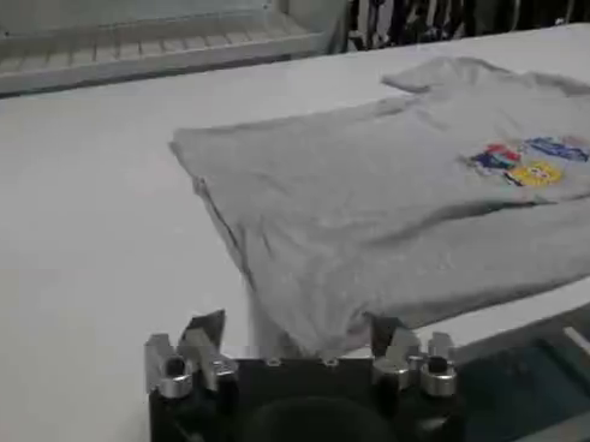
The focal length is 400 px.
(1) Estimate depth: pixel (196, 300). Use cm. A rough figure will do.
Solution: 28
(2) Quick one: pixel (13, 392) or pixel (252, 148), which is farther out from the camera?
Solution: pixel (252, 148)
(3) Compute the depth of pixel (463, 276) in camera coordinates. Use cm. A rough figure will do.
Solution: 30
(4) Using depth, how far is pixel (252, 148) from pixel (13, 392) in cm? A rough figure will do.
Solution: 32
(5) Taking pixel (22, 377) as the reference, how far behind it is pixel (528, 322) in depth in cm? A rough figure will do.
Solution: 4
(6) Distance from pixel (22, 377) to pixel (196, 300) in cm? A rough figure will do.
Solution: 12
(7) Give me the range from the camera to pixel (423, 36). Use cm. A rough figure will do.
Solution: 134
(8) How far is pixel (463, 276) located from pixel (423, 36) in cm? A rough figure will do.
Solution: 126
